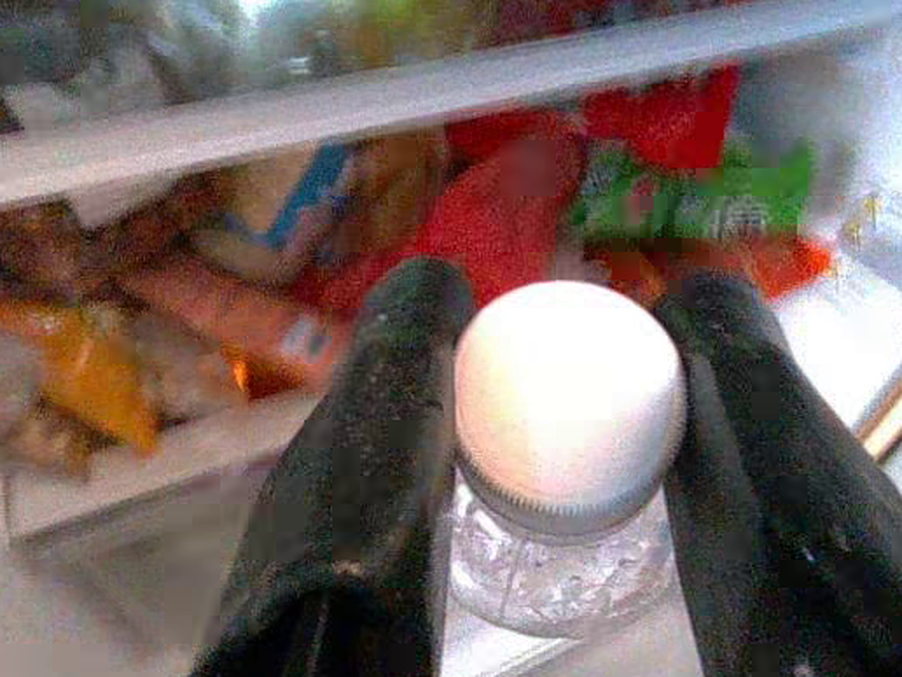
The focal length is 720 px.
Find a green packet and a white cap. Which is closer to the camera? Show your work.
Green packet: pixel (630, 200), depth ≈ 46.7 cm
White cap: pixel (567, 375), depth ≈ 7.8 cm
Depths: 7.8 < 46.7
Closer: white cap
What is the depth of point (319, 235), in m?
0.474
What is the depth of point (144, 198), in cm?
40.4
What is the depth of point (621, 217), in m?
0.473
